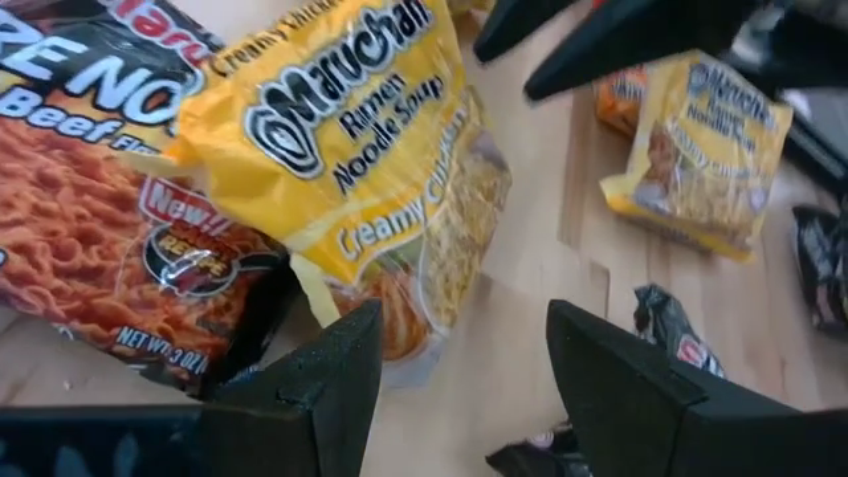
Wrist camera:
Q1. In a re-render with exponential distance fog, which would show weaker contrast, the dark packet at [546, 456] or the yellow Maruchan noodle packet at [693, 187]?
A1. the yellow Maruchan noodle packet

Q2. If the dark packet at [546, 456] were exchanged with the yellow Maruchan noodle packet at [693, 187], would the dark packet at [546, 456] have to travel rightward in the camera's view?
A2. yes

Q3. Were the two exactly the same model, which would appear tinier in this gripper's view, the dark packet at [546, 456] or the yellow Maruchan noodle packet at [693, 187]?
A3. the yellow Maruchan noodle packet

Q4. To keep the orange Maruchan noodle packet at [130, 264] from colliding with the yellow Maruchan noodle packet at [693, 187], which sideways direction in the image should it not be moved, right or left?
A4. right

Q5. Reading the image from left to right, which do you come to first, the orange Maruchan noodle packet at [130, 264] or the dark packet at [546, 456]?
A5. the orange Maruchan noodle packet

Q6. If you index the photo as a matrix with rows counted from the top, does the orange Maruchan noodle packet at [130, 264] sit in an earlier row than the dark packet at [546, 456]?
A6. yes

